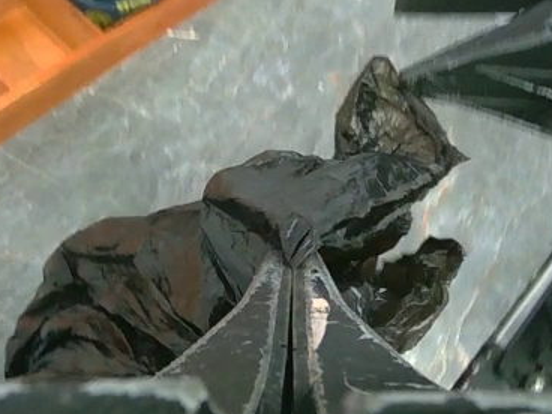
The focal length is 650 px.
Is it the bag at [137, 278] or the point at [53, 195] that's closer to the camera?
bag at [137, 278]
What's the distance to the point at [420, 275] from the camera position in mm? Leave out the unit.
199
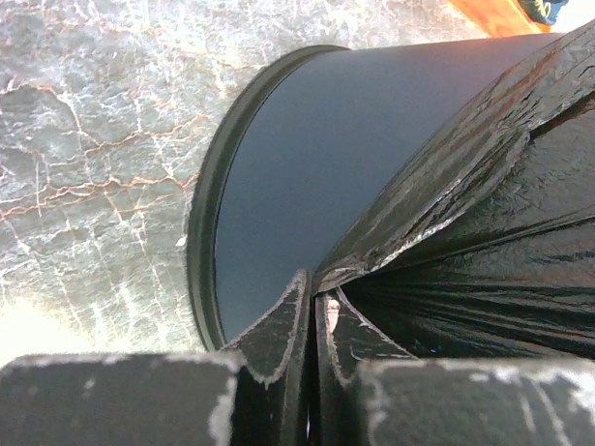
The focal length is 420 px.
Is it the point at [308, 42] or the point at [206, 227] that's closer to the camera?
point at [206, 227]
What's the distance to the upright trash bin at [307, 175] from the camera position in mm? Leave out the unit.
164
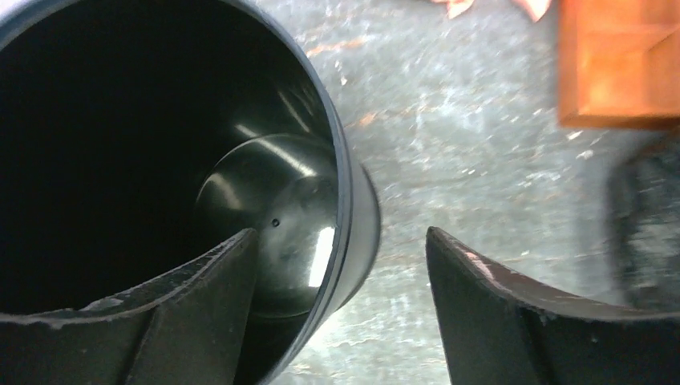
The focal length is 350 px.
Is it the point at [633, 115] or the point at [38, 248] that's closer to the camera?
point at [38, 248]
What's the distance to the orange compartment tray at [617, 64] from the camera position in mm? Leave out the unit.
378
